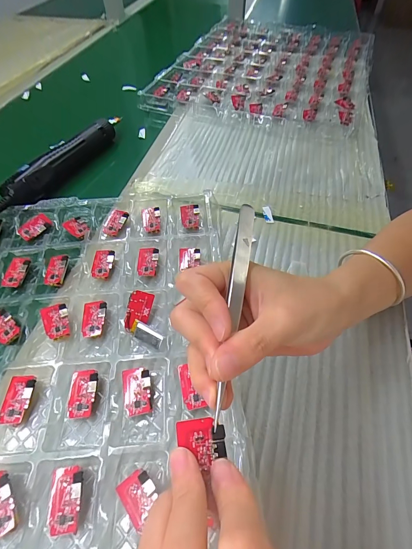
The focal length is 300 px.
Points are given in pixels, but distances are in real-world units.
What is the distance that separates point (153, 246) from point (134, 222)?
1.90 inches

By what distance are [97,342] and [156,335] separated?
2.17 inches

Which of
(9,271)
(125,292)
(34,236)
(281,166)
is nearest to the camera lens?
(125,292)

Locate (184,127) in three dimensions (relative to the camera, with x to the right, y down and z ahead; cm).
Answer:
(-3.6, -24.2, 49.9)

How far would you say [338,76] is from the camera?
598 millimetres

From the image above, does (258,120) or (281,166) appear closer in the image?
(281,166)

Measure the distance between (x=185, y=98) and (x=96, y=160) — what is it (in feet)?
0.693

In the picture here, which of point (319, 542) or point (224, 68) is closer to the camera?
point (319, 542)

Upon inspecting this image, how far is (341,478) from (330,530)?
3.2 cm

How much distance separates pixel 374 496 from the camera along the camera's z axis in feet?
0.683

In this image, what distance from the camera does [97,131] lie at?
0.450 m

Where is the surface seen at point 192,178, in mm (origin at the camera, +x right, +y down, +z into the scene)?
(-18, -130, 412)

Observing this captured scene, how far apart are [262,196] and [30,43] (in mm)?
786

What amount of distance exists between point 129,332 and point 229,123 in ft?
1.281

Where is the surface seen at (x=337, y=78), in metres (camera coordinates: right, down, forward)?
(0.257, -0.384, 0.592)

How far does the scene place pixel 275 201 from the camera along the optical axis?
386 mm

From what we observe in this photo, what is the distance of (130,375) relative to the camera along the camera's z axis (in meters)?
0.245

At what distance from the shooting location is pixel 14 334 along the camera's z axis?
27.3 centimetres

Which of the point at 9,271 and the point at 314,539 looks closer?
the point at 314,539

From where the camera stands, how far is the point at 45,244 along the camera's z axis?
0.330 meters

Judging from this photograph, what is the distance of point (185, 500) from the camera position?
11.6 cm

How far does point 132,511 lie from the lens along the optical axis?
19.5 centimetres

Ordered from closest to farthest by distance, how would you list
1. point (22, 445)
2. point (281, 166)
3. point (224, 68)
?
1. point (22, 445)
2. point (281, 166)
3. point (224, 68)
